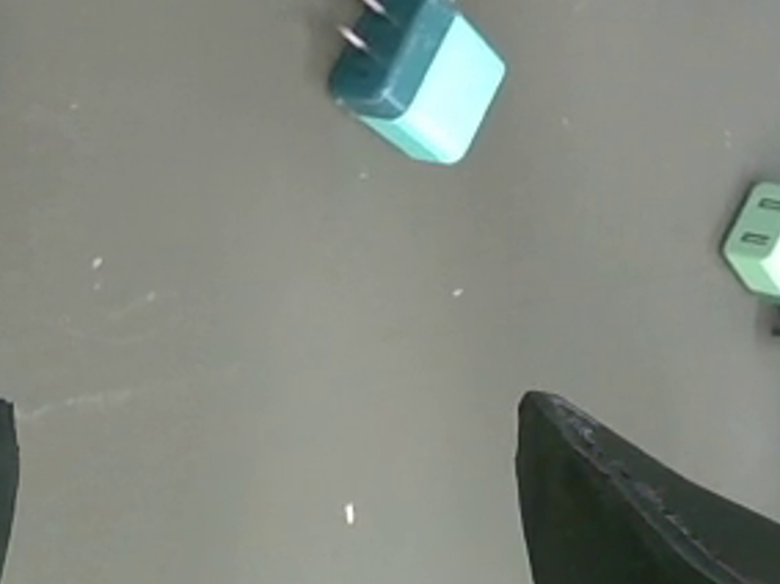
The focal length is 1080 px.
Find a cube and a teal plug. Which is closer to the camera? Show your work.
Cube: at (778, 241), depth ≈ 47.1 cm
Teal plug: at (417, 73), depth ≈ 33.0 cm
Depths: 33.0 < 47.1
Answer: teal plug
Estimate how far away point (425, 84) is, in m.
0.333
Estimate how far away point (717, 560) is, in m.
0.086
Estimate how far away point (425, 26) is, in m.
0.329
